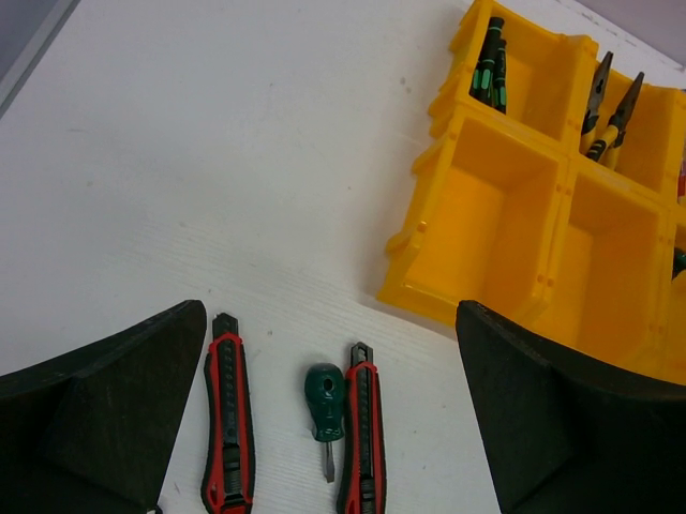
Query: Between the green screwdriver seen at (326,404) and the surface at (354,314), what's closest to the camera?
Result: The closer one is the green screwdriver seen at (326,404).
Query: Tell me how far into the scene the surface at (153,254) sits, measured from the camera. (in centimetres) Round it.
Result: Looks like 34 centimetres.
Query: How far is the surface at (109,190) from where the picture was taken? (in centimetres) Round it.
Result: It's 34 centimetres away.
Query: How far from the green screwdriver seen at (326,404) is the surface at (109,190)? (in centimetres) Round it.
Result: I'd say 25 centimetres.
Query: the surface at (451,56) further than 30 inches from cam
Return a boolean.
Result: False
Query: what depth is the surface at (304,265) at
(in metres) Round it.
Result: Somewhere near 0.37 metres.
